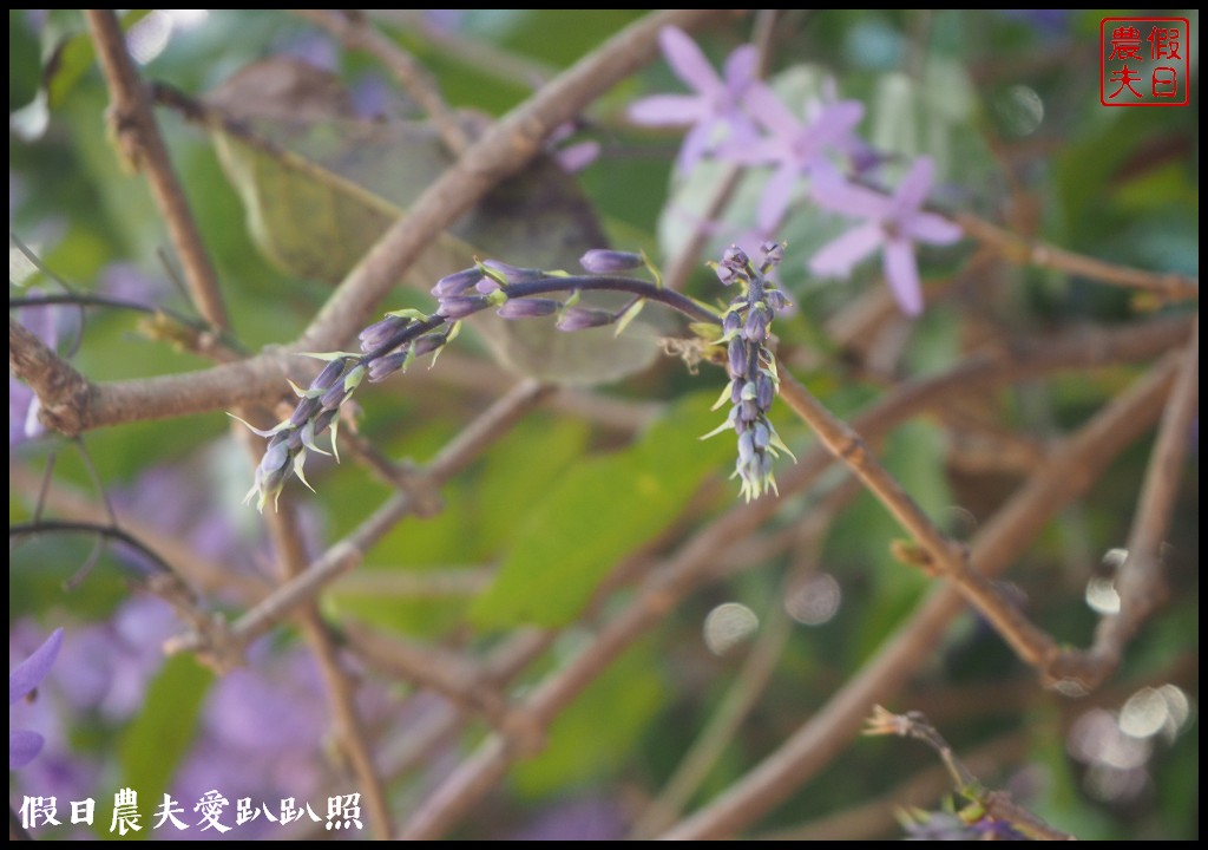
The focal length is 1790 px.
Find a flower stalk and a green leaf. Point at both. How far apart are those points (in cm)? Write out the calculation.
Flower stalk: pixel (524, 305), depth ≈ 37.8 cm
Green leaf: pixel (378, 182), depth ≈ 49.7 cm
Offset across the image ≈ 6.2 cm
Depth offset = 49.7 - 37.8 = 11.9 cm
Total distance = √(offset across the image² + depth offset²) = √(6.2² + 11.9²) = 13.4 cm
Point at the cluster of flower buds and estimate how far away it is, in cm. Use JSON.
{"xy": [418, 344], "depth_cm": 36.3}
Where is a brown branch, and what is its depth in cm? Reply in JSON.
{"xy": [752, 518], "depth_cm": 62.3}
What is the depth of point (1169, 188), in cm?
79.9
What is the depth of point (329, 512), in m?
0.819
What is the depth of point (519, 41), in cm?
76.9
